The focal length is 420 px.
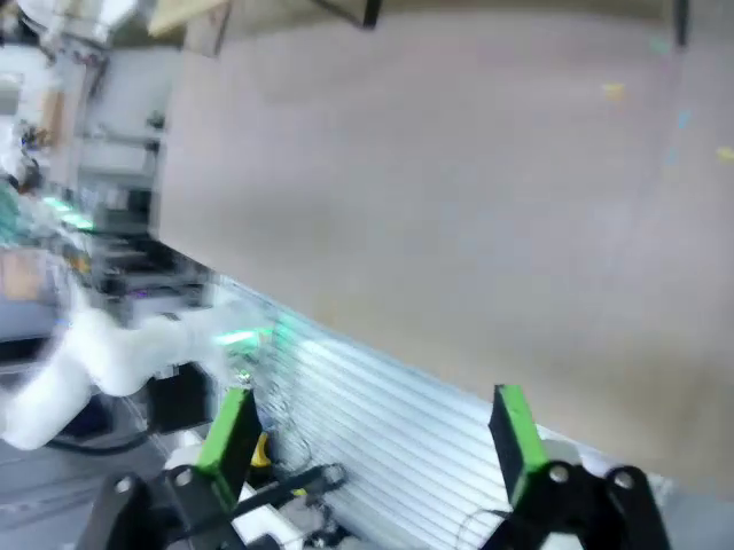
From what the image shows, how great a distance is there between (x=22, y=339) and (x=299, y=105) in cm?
395.0

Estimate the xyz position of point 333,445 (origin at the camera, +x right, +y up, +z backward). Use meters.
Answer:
(-0.071, -0.334, -0.811)

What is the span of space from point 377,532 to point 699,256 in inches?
30.00

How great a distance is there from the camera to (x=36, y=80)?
227.6 centimetres

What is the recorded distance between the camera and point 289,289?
2.082 feet

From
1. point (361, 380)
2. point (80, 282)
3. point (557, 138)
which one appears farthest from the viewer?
point (80, 282)

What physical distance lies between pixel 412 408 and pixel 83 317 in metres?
0.65

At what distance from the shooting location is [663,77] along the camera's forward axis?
0.29 metres

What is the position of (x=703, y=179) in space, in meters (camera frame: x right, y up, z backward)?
(0.305, 0.094, -0.280)

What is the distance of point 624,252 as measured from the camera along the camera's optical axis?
33.7 centimetres

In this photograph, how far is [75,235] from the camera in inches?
79.77

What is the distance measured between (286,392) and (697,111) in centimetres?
88.6

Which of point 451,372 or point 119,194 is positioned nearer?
point 451,372

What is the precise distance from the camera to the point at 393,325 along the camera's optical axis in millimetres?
516

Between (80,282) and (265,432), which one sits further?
(80,282)

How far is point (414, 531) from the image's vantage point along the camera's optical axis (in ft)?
2.27

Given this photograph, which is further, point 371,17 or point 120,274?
point 120,274

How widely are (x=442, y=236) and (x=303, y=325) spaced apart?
0.46m

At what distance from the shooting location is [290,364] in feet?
2.87

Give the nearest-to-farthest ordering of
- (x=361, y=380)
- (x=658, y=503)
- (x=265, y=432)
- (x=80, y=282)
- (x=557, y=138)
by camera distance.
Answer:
(x=557, y=138) → (x=658, y=503) → (x=361, y=380) → (x=265, y=432) → (x=80, y=282)

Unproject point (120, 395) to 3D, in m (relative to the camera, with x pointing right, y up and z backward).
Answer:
(-0.461, -0.211, -0.662)

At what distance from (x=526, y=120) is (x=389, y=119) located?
17.9 cm

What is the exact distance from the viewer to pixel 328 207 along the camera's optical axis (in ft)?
1.87
